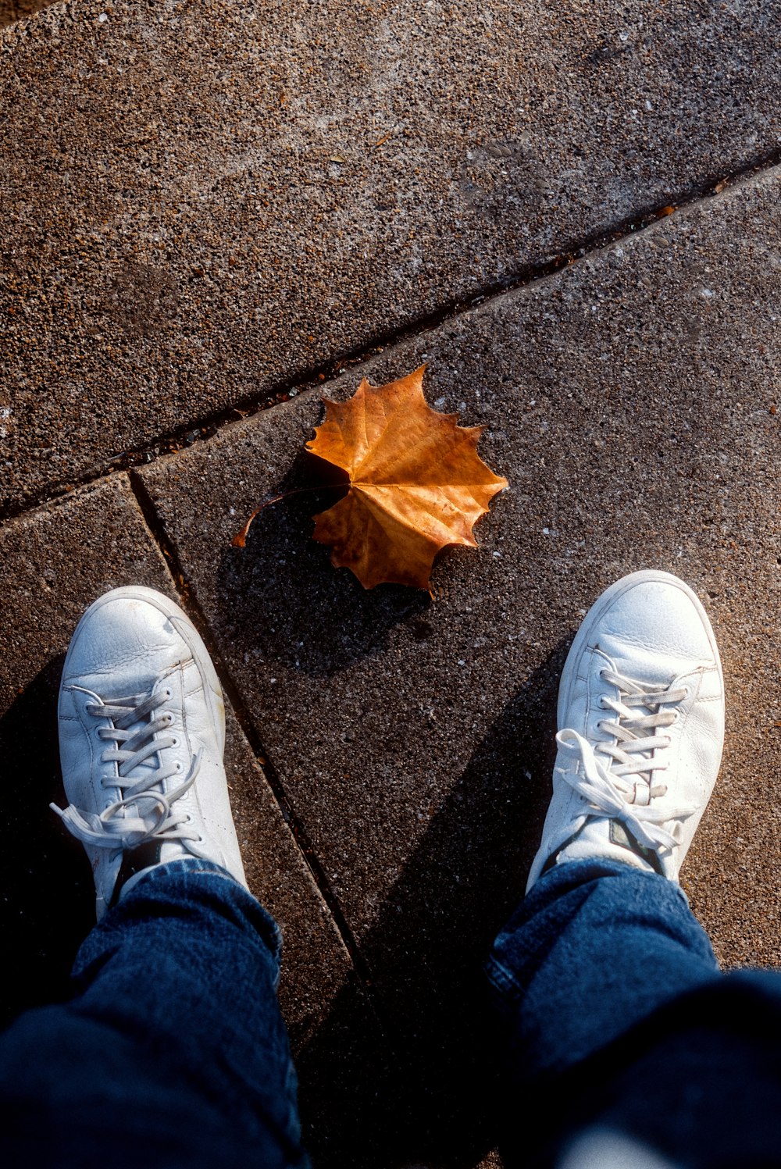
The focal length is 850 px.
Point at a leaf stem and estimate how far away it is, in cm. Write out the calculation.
Position in the image: (276, 499)
Endpoints: (230, 541), (340, 483)
Apparent span = √((340 − 230)² + (541 − 483)²) = 124 px
Physical span ≈ 8.6 cm
Depth = focal length × physical span ÷ apparent span = 850 × 8.6 ÷ 124 = 59.0 cm
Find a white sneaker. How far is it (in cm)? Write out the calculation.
Position in the image: (143, 743)
Endpoints: (129, 588), (155, 864)
Apparent span = √((155 − 129)² + (864 − 588)²) = 277 px
Physical span ≈ 18.6 cm
Depth = focal length × physical span ÷ apparent span = 850 × 18.6 ÷ 277 = 57.1 cm
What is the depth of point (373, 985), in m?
0.57
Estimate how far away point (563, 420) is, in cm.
59.7
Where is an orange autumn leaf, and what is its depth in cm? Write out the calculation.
Position in the image: (400, 483)
Endpoints: (397, 383), (402, 583)
Apparent span = √((402 − 397)² + (583 − 383)²) = 200 px
Physical span ≈ 13.4 cm
Depth = focal length × physical span ÷ apparent span = 850 × 13.4 ÷ 200 = 57.0 cm
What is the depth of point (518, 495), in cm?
59.5
